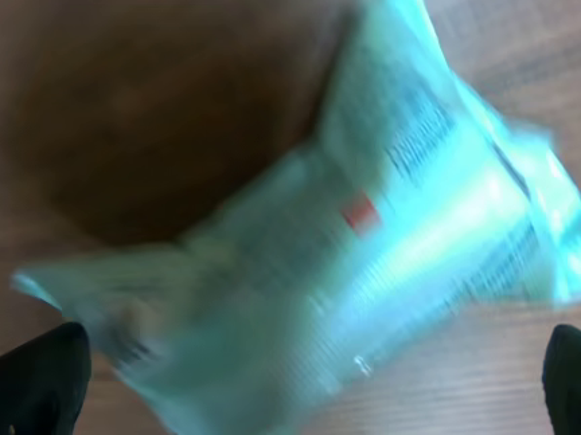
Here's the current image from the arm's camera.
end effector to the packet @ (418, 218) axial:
0.5 inches
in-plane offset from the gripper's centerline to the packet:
right by 0.9 inches, then up by 1.0 inches
